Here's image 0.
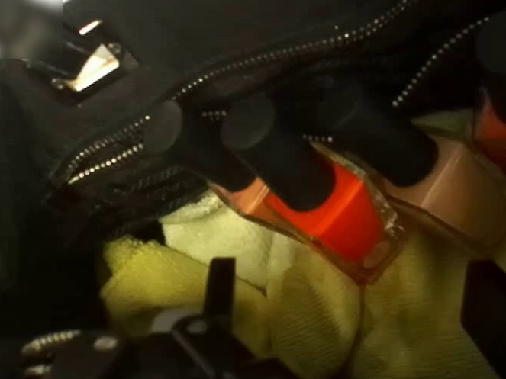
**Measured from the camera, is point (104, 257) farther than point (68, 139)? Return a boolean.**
True

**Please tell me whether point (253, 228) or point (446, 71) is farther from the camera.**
Point (253, 228).

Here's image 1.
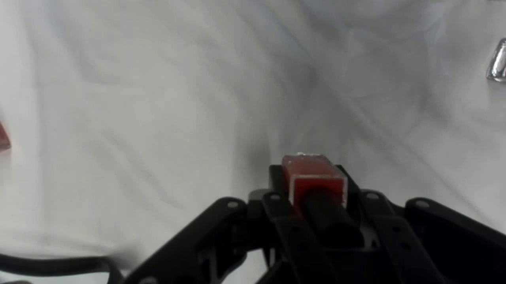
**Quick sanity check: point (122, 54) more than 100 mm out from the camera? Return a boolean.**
True

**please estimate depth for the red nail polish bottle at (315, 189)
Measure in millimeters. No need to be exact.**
133 mm.

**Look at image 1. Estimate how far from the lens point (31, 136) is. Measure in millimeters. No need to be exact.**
218 mm.

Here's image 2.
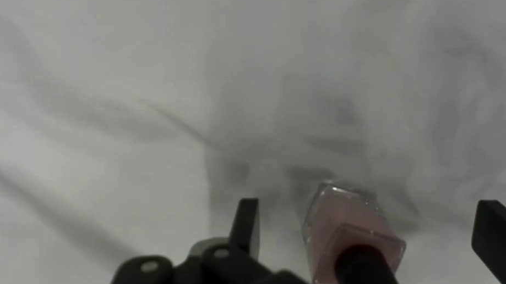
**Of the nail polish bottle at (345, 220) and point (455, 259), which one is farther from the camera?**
Point (455, 259).

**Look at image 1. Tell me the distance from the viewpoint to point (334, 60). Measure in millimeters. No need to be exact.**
196 mm.

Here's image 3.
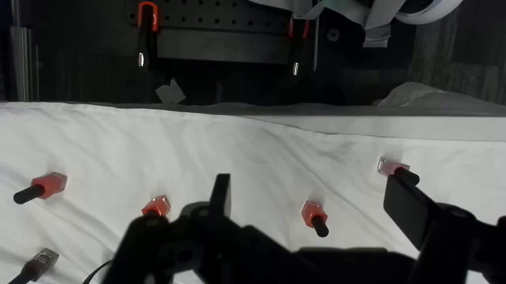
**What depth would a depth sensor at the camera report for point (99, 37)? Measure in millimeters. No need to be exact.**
519 mm.

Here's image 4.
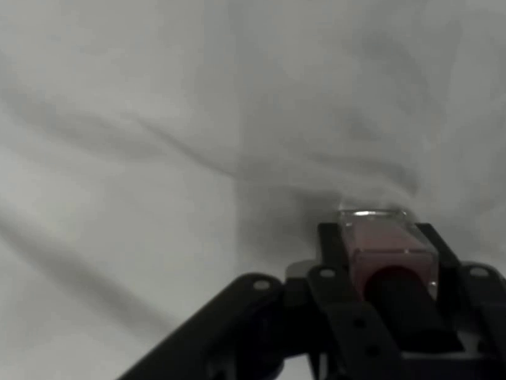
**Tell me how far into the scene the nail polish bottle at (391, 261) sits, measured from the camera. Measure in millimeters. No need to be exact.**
134 mm.

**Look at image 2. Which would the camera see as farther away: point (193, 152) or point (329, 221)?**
Point (193, 152).

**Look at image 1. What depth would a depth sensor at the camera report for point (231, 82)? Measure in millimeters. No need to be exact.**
202 mm.

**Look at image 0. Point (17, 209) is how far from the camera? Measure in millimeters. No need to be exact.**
178 mm.

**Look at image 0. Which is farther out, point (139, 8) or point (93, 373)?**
Point (139, 8).

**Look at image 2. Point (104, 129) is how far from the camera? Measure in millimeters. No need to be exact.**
174 mm.

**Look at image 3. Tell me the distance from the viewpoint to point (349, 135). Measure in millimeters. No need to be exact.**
464 mm.

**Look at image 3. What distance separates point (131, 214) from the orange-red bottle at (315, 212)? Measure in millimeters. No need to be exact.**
301 mm.

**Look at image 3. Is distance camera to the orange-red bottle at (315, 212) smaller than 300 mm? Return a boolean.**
False

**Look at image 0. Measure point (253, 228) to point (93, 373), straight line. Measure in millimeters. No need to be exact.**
127 mm.

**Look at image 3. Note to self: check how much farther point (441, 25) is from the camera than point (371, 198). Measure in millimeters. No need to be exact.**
905 mm.

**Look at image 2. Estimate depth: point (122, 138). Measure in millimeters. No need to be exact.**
175 mm.

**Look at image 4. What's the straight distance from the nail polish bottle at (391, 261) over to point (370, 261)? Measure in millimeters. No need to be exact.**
7 mm.

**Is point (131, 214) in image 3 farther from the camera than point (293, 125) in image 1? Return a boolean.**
True

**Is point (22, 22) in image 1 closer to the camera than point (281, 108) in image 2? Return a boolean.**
False

